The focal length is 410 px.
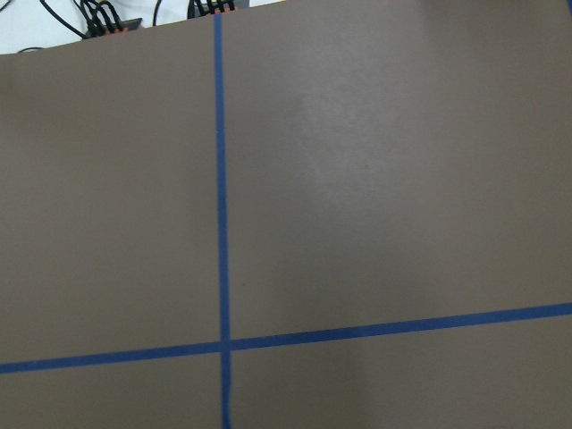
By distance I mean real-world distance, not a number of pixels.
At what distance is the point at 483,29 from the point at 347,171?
223mm

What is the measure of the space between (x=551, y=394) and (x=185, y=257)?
35.5 cm

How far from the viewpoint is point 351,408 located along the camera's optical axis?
365 millimetres

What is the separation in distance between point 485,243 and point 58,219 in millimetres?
450

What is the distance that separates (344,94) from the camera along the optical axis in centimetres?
45.6

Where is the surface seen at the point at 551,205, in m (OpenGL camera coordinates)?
(0.252, 0.008, -0.390)

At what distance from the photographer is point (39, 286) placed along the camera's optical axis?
0.441 meters

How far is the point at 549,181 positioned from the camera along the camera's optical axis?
397mm

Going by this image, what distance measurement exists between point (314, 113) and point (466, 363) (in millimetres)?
289

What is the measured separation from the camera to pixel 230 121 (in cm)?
46.6

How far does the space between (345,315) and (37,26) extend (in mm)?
708

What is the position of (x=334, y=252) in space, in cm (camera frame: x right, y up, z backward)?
(4.8, -3.9, -40.7)

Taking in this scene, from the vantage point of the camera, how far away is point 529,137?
41.2 centimetres

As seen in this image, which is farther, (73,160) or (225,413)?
(73,160)

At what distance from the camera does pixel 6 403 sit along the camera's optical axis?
1.343 feet

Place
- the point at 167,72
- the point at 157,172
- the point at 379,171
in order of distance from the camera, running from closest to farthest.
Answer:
the point at 379,171 → the point at 157,172 → the point at 167,72

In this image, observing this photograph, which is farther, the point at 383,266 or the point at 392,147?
the point at 392,147

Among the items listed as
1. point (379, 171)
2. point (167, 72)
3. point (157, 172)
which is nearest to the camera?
point (379, 171)

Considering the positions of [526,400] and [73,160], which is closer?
[526,400]

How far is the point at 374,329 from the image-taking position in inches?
15.00

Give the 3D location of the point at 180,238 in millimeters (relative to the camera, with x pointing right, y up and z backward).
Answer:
(-111, -26, -434)

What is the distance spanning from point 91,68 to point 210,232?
275mm

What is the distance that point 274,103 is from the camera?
0.465 m
